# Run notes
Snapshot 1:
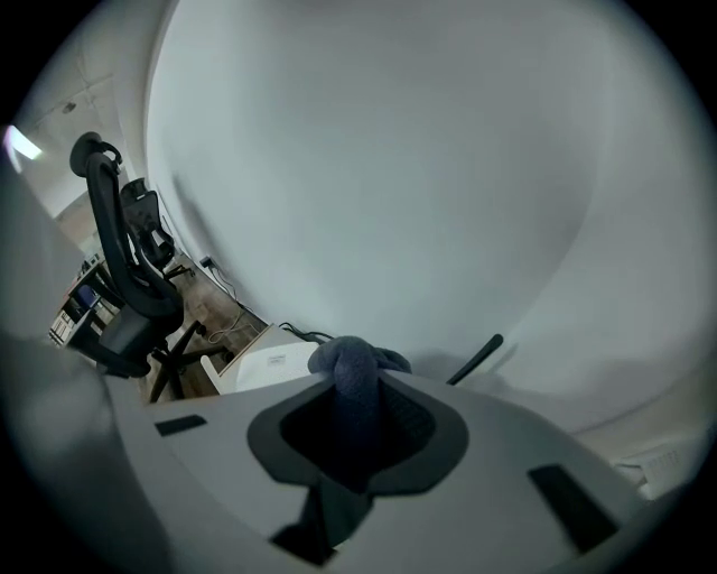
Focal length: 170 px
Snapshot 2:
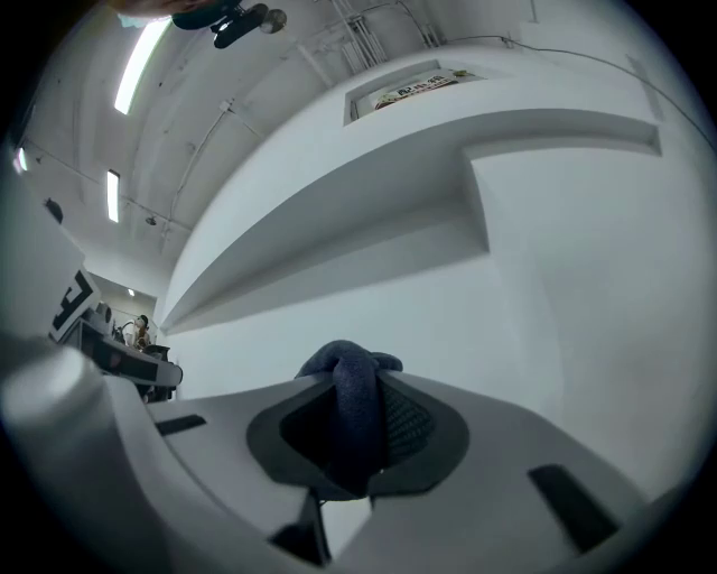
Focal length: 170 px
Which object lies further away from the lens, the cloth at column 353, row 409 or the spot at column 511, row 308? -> Farther: the spot at column 511, row 308
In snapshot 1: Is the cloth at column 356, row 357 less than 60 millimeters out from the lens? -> no
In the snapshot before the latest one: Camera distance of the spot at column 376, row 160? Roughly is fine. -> I'd estimate 131 millimeters.
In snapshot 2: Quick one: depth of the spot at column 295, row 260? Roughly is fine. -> Somewhere near 501 millimeters.
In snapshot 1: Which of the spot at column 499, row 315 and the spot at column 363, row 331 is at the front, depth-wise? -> Looks like the spot at column 499, row 315.
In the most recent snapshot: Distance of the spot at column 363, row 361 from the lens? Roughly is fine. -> It's about 92 millimeters away.
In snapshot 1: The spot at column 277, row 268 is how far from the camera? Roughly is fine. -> Close to 363 millimeters.
